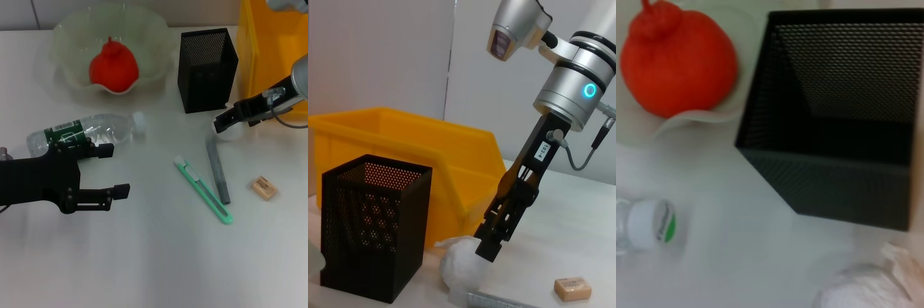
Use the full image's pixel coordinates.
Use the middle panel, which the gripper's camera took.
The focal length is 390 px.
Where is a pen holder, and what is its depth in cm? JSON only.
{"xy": [372, 224], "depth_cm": 33.6}
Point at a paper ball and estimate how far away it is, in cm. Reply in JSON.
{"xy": [461, 268], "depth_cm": 36.6}
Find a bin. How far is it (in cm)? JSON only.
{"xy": [404, 148], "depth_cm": 42.1}
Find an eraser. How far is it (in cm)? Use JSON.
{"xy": [572, 288], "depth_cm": 39.2}
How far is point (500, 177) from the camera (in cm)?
53.1
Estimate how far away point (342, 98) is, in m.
0.554
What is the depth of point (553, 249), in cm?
49.4
